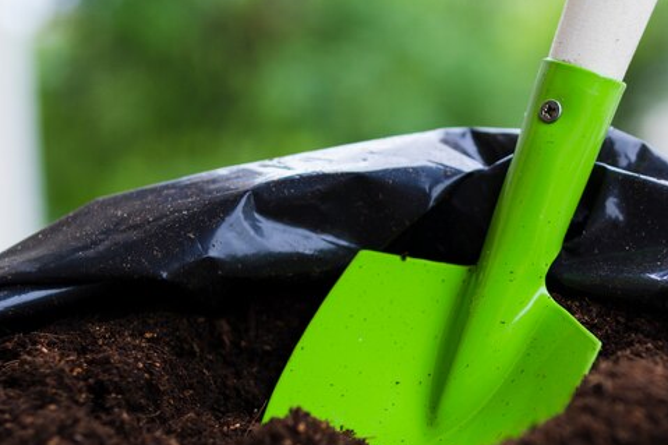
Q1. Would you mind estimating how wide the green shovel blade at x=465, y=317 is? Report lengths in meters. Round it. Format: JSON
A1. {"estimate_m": 0.08}

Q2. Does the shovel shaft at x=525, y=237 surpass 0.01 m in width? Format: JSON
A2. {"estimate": true}

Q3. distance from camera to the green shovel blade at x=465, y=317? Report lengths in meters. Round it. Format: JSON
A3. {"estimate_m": 0.45}

